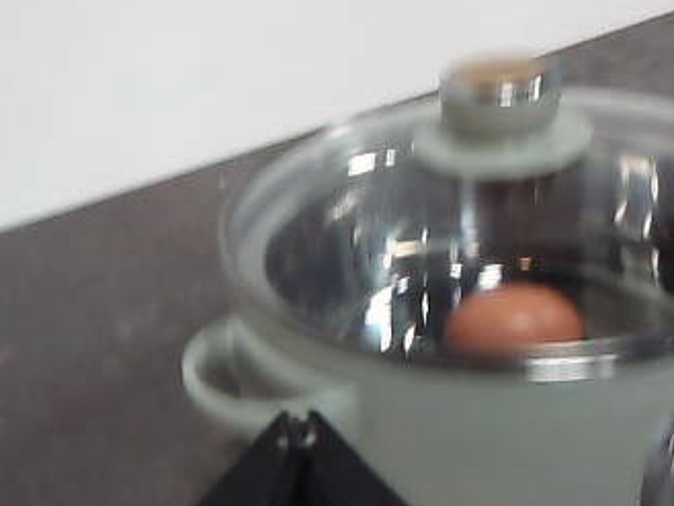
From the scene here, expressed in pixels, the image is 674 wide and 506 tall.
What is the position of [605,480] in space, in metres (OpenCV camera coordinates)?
(0.083, 0.071, 0.294)

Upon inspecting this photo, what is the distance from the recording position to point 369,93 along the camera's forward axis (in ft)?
2.913

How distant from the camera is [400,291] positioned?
1.538 feet

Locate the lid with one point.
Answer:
[529, 224]

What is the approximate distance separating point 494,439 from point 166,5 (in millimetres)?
563

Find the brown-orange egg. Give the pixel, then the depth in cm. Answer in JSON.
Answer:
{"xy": [513, 318], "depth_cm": 40.1}

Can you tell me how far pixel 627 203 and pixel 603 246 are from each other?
2.5cm

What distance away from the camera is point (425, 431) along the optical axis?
29.8 centimetres

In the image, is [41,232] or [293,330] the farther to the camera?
[41,232]

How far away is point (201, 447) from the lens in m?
0.487

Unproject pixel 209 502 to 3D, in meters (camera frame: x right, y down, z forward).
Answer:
(-0.014, 0.027, 0.101)

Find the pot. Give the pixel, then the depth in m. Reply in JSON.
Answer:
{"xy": [550, 441], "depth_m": 0.289}

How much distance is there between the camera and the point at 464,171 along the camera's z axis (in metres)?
0.356

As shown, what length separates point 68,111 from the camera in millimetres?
748

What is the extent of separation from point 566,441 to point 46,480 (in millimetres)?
298

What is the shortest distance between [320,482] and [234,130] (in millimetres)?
743

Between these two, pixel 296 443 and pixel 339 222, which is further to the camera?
pixel 339 222

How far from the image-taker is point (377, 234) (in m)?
0.462

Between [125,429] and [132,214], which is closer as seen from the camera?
[125,429]

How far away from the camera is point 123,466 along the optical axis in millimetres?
481
